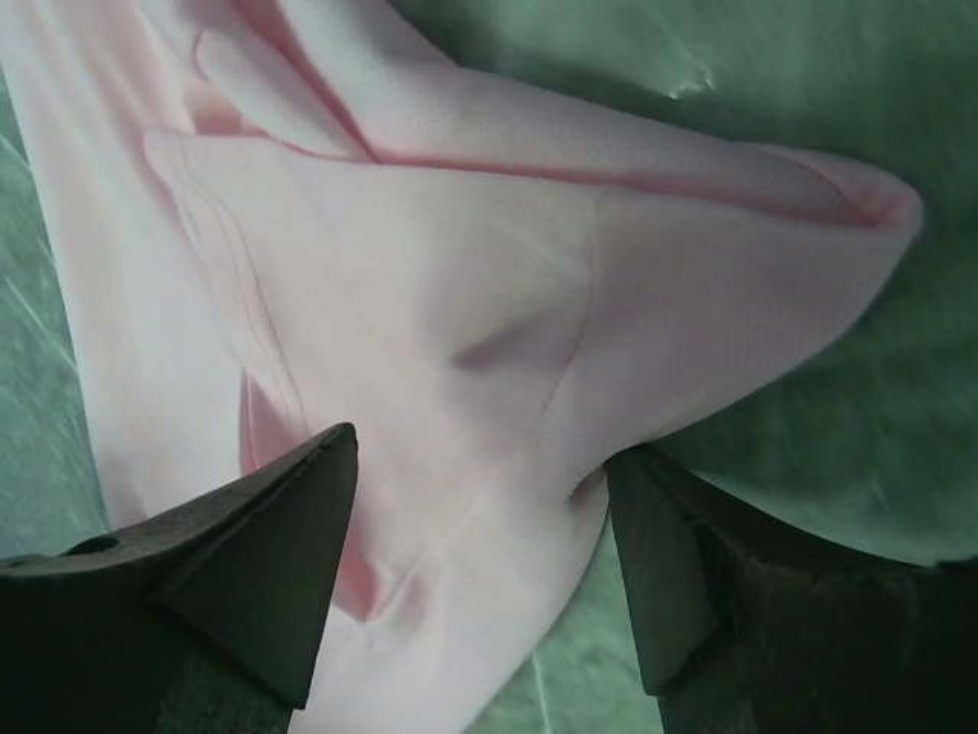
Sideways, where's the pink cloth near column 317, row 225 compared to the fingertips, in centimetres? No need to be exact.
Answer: left 4 centimetres
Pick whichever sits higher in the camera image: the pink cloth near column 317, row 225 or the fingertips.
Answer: the pink cloth near column 317, row 225
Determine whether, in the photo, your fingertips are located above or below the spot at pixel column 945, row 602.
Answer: above
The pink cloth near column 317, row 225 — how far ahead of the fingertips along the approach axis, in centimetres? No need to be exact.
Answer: 5 centimetres
